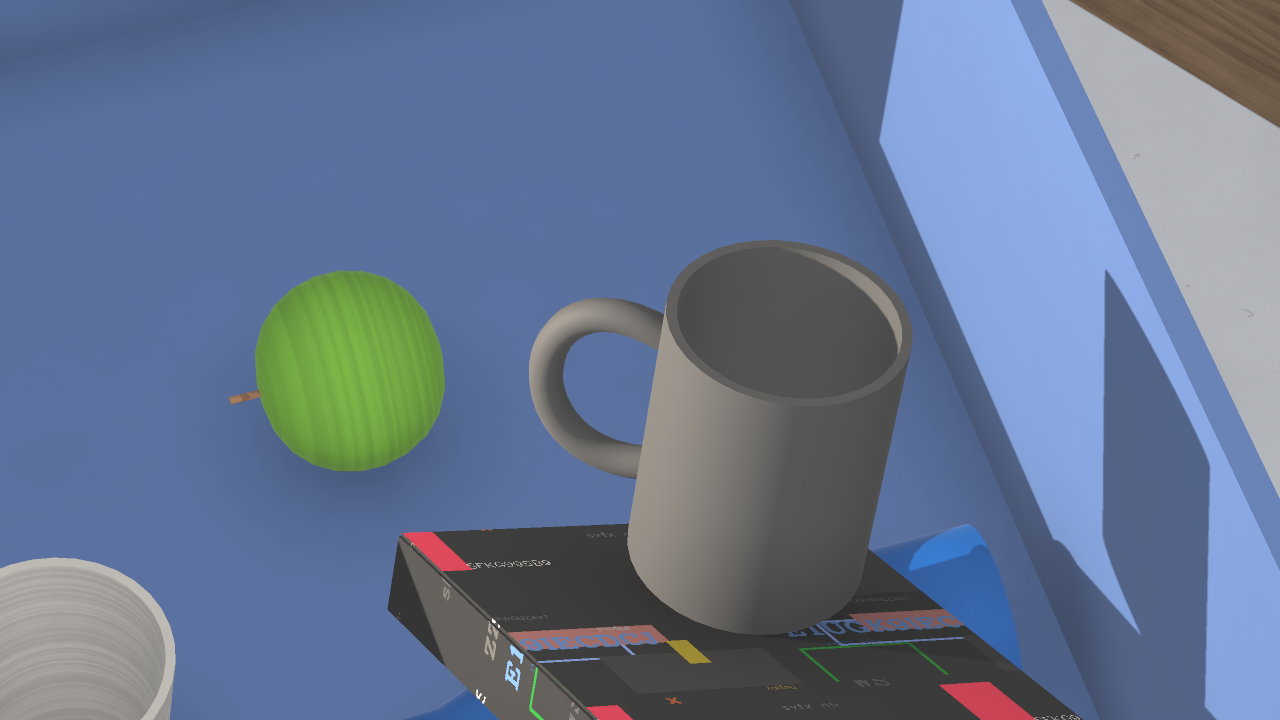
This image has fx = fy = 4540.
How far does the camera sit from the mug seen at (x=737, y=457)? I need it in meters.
Its depth is about 1.25 meters.

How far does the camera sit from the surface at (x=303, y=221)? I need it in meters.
Its depth is about 1.57 meters.

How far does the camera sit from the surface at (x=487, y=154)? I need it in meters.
Its depth is about 1.59 meters.

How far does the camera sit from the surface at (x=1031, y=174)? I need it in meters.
Its depth is about 1.37 meters.

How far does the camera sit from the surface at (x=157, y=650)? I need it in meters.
Its depth is about 1.39 meters.

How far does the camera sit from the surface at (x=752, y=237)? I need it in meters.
Its depth is about 1.57 meters.

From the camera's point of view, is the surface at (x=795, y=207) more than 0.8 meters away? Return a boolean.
True

